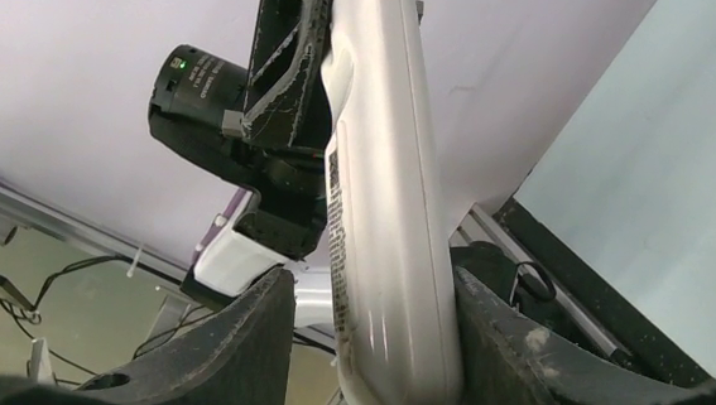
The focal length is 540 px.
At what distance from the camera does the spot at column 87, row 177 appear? The depth is 69.7 centimetres.
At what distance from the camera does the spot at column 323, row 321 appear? The depth is 53.0 centimetres.
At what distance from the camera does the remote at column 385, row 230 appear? The depth is 12.5 centimetres.
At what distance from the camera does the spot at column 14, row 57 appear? The depth is 64.2 centimetres.
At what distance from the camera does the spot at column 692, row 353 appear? The depth is 38.3 centimetres.
